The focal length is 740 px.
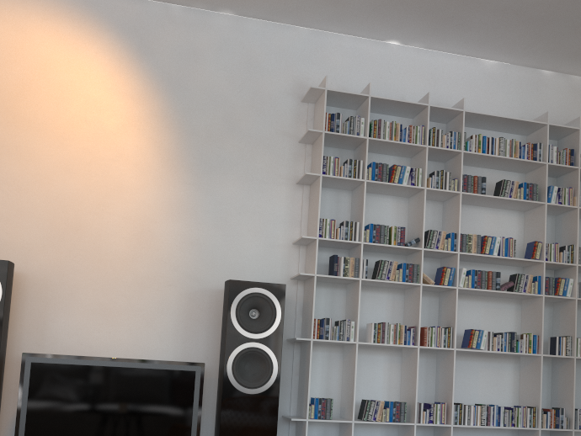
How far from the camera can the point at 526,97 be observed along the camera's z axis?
4.46 metres

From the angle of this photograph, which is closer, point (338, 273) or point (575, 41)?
point (338, 273)

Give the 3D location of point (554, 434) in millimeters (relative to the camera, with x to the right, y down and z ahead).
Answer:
(1497, 1224, 4055)

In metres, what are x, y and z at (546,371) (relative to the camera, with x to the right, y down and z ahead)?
(1.48, 0.88, 4.17)

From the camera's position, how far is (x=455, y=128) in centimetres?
418

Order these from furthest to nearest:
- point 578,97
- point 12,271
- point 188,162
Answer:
1. point 578,97
2. point 188,162
3. point 12,271

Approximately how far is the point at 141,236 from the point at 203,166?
0.49 metres

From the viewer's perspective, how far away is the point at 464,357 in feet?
13.4

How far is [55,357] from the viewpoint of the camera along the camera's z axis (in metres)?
3.44

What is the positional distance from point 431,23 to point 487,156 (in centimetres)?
77

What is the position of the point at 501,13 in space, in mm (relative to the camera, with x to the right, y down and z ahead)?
(1080, -1041, 3893)

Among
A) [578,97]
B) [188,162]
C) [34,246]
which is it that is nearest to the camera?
[34,246]

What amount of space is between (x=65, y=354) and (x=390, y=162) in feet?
6.56

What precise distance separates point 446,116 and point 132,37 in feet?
5.67

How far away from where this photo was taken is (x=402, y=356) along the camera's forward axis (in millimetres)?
3993

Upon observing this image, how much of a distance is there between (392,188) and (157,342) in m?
1.47

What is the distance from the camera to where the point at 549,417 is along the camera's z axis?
3882 mm

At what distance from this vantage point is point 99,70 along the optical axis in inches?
155

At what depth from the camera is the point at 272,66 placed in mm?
4143

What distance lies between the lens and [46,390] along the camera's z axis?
340 cm

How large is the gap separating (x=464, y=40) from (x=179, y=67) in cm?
157

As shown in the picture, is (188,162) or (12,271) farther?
(188,162)

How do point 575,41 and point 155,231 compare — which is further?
point 575,41
